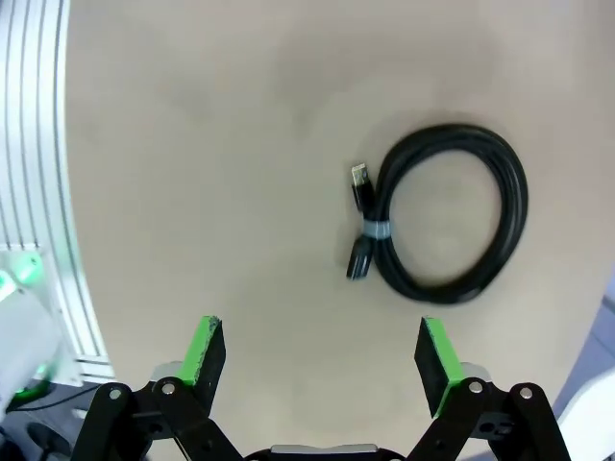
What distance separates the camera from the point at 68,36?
0.182m

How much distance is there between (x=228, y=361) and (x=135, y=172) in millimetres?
179

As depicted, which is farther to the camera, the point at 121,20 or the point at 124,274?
the point at 124,274

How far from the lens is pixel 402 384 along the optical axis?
32.9cm

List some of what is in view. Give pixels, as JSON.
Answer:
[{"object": "pale band", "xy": [377, 231]}]

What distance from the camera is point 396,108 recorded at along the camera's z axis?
0.766ft

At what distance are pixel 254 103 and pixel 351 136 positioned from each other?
0.234 ft

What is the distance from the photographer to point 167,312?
268 mm

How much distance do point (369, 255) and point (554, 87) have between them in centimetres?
23.4

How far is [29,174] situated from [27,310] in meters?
0.184

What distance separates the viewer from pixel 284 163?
239 millimetres

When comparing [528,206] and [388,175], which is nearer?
[388,175]

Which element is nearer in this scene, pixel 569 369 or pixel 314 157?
pixel 314 157

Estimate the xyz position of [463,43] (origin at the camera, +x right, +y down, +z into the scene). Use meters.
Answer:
(0.120, -0.150, 0.220)

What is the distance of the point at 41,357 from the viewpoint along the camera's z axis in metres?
0.382

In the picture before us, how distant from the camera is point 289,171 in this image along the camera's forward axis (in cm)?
24.1

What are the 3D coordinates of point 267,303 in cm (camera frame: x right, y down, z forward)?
(-3.2, 5.2, 27.5)

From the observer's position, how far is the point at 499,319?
1.035 ft
